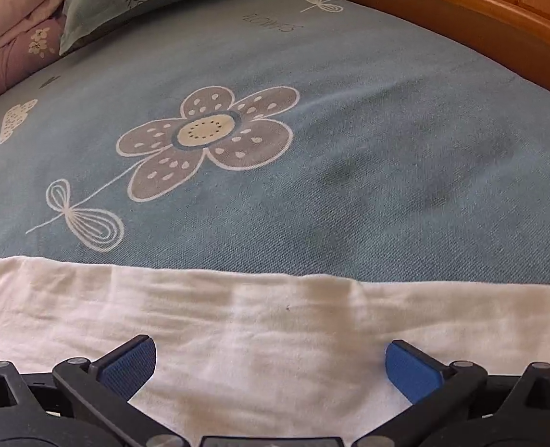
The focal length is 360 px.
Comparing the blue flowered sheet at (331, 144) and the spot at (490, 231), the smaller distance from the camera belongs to the spot at (490, 231).
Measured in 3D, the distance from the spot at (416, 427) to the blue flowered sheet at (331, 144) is 20.2 centimetres.
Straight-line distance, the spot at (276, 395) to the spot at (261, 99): 24.1 centimetres.
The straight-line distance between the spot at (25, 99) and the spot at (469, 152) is 62.2 centimetres.
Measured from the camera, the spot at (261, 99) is 29.8 centimetres away.
